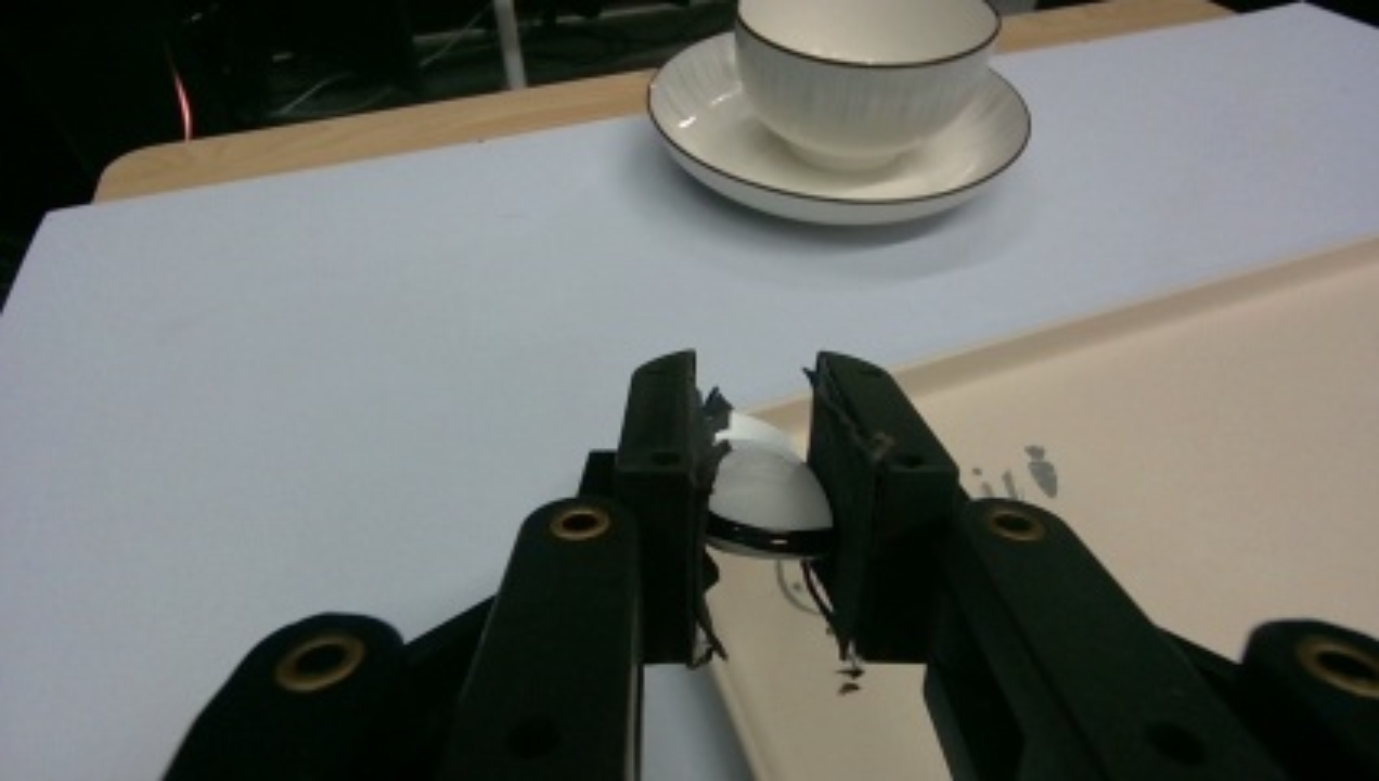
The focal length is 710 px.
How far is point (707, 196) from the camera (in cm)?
34.1
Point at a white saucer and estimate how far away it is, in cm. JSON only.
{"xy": [726, 148], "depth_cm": 35.5}
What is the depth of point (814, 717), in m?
0.177
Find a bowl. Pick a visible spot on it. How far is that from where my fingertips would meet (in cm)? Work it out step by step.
Where the fingertips would meet: pixel (749, 438), depth ≈ 11.4 cm
Bowl: pixel (863, 73), depth ≈ 27.1 cm
Ahead = object depth - fingertip depth = 27.1 - 11.4 = 15.7 cm
Right of the fingertips ≈ 5.7 cm
Down from the fingertips ≈ -13.0 cm
Distance = sqrt(ahead^2 + right^2 + down^2) = sqrt(15.7^2 + 5.7^2 + (-13.0)^2) = 21.2 cm
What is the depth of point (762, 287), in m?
0.295
